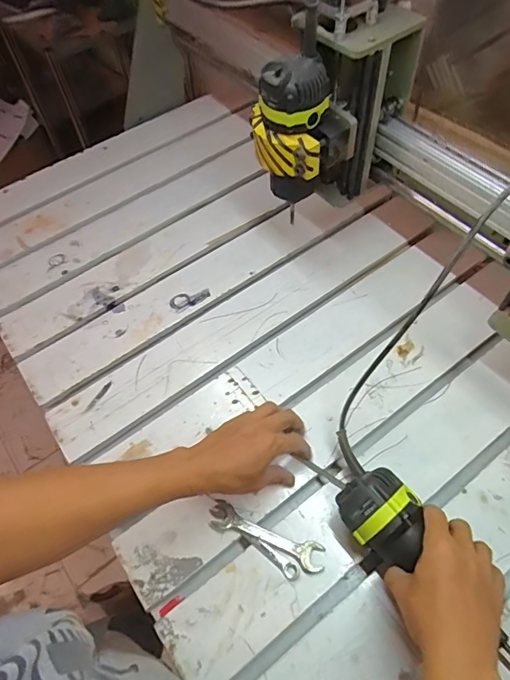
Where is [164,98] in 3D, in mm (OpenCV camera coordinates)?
(-196, -522, 998)

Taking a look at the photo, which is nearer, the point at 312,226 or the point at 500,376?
the point at 500,376

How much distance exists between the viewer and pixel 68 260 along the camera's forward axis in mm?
792

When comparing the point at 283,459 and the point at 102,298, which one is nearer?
the point at 283,459

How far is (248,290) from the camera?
74.4cm

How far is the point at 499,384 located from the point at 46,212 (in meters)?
0.815

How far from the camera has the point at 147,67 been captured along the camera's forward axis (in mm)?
935

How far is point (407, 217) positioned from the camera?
80.7 cm

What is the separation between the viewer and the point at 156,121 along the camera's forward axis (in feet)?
3.260

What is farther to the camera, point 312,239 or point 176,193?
point 176,193

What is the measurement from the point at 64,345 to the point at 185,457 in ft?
1.091

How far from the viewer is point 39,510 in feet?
1.215

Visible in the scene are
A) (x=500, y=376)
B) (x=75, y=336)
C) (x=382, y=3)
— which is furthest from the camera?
(x=75, y=336)

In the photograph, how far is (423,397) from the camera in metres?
0.623

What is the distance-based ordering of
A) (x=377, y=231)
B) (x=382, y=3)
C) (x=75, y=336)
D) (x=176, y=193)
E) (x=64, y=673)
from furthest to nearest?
(x=176, y=193)
(x=377, y=231)
(x=75, y=336)
(x=382, y=3)
(x=64, y=673)

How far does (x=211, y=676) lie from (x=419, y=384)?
1.386 ft

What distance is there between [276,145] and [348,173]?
0.422 ft

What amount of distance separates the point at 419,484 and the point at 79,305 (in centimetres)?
56.4

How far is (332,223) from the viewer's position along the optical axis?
80.2cm

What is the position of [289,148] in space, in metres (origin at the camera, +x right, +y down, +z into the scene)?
(0.041, -0.229, 0.555)

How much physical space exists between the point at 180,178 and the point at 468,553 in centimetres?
77.3

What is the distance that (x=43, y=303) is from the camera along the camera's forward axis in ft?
2.465

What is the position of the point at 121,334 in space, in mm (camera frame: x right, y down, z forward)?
(-204, -8, 709)
